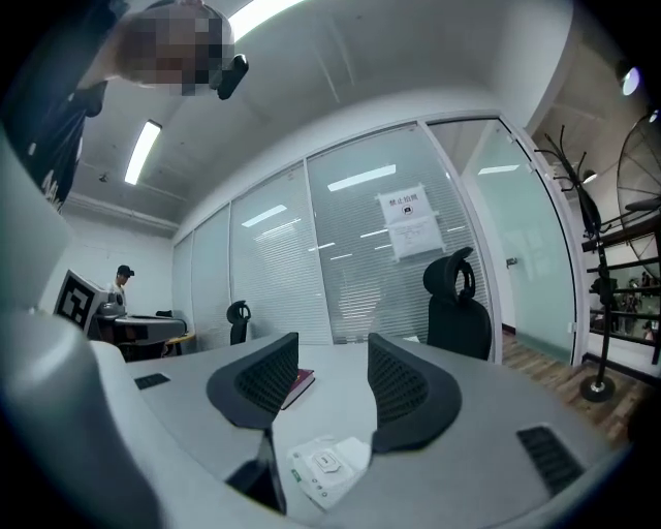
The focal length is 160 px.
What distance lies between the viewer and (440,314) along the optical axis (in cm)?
52.3

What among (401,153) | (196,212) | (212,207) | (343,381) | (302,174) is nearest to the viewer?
(343,381)

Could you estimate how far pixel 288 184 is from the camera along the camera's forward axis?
136.1 cm

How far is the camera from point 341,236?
1097mm

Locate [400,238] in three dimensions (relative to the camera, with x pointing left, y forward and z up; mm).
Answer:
(-435, 940, 136)

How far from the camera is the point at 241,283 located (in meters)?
1.419

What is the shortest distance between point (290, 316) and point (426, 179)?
1.420 m

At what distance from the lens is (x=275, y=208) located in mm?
1374

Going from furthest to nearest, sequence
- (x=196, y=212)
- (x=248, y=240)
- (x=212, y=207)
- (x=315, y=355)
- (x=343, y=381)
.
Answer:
(x=196, y=212), (x=212, y=207), (x=248, y=240), (x=315, y=355), (x=343, y=381)

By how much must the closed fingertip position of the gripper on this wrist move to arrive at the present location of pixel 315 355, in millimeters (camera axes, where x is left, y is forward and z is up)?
(88, 738, -521)

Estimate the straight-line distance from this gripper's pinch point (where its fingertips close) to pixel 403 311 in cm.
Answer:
93.5

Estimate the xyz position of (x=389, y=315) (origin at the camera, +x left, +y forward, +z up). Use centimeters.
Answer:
(-36.3, 91.0, -34.9)

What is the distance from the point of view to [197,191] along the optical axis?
225.0 cm

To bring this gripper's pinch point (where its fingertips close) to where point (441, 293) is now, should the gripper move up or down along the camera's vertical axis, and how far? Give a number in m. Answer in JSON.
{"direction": "down", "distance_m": 0.063}

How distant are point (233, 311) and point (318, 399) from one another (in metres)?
0.906

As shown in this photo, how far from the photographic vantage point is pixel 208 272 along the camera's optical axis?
1.698 metres

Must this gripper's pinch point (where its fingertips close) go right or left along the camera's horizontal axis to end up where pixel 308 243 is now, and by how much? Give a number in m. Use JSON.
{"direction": "left", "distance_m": 0.171}

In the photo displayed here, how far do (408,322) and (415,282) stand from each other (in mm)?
251

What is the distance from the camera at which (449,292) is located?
33.7cm

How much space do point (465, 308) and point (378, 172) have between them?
106.1 centimetres

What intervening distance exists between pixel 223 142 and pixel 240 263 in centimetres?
217.1

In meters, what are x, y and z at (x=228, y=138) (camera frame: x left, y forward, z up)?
(1.649, 1.868, 1.938)

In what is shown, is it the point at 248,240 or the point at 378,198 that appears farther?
the point at 248,240

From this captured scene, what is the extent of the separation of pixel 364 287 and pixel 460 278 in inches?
23.88

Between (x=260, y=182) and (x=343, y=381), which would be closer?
(x=343, y=381)

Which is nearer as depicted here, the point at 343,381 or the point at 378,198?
the point at 343,381

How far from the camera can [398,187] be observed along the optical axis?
0.987 meters
